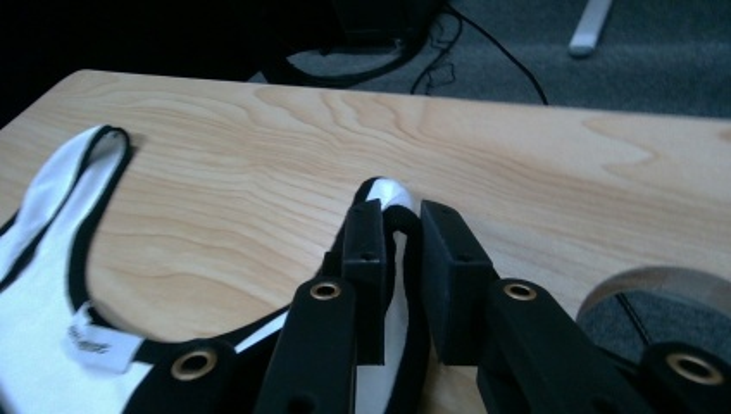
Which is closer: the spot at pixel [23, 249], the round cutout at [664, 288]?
round cutout at [664, 288]

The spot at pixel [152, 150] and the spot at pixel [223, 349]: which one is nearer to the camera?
spot at pixel [223, 349]

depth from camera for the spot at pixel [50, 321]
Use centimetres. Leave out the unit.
18.0

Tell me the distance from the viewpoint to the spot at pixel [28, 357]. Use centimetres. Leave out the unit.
16.9

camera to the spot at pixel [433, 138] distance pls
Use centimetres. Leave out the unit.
16.9

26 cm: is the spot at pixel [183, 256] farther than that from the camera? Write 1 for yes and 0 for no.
0

